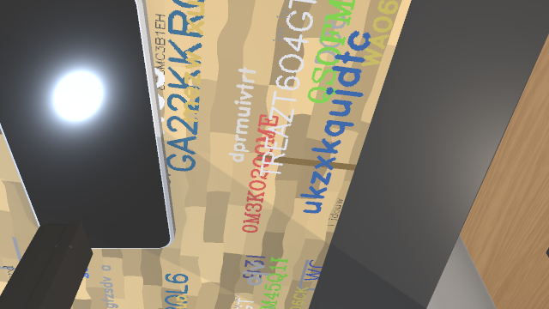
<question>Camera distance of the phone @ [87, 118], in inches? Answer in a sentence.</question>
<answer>The depth of the phone @ [87, 118] is 7.6 inches.</answer>
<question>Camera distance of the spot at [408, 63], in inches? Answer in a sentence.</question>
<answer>The depth of the spot at [408, 63] is 7.6 inches.</answer>
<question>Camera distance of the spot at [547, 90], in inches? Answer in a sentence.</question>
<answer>The depth of the spot at [547, 90] is 43.0 inches.</answer>
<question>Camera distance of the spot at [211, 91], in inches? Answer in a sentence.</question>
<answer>The depth of the spot at [211, 91] is 7.7 inches.</answer>
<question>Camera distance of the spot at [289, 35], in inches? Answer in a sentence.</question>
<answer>The depth of the spot at [289, 35] is 7.1 inches.</answer>
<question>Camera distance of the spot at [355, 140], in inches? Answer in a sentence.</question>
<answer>The depth of the spot at [355, 140] is 8.4 inches.</answer>
